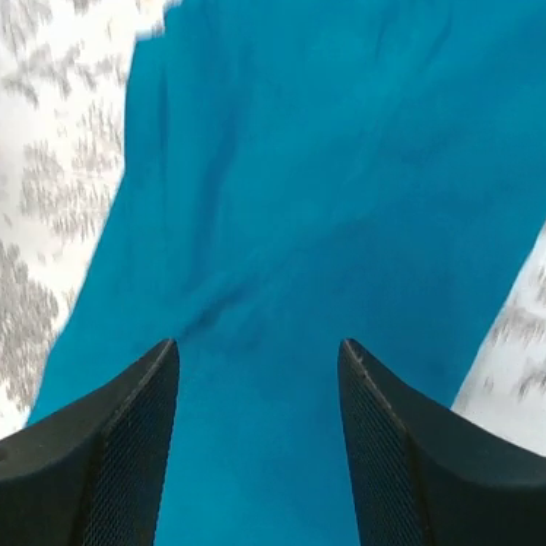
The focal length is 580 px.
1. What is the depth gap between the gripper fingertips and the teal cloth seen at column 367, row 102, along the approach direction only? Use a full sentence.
Depth-wise, along the approach, the teal cloth seen at column 367, row 102 lies in front of the fingers by 15.2 centimeters.
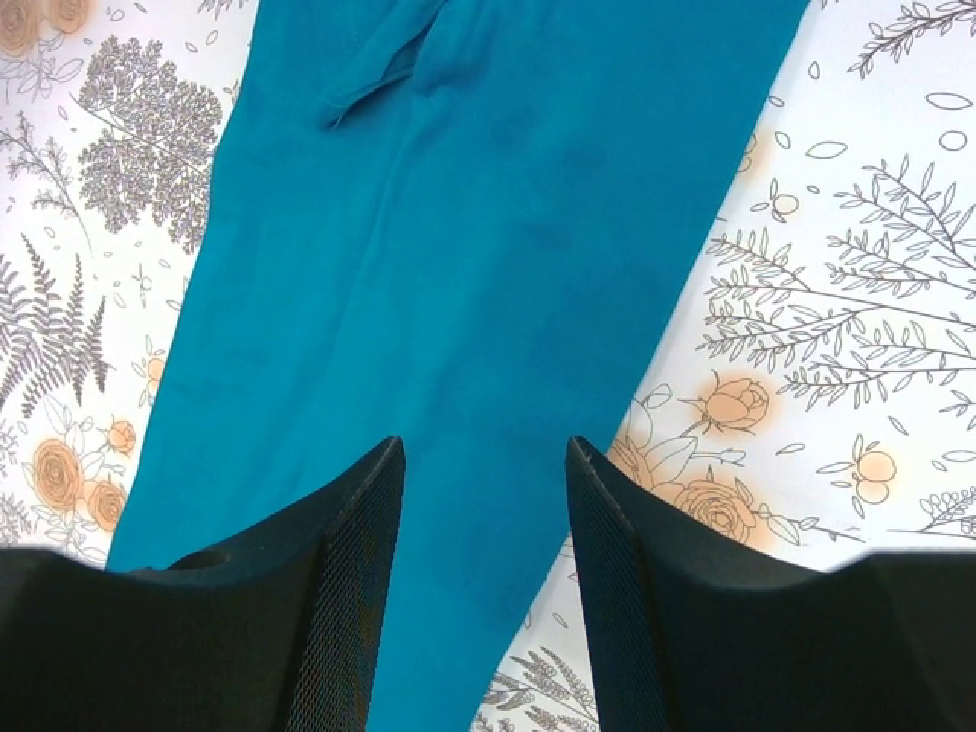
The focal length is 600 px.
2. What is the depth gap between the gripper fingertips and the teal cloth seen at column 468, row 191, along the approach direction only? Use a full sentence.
Depth-wise, along the approach, the teal cloth seen at column 468, row 191 lies in front of the fingers by 10.8 centimeters.
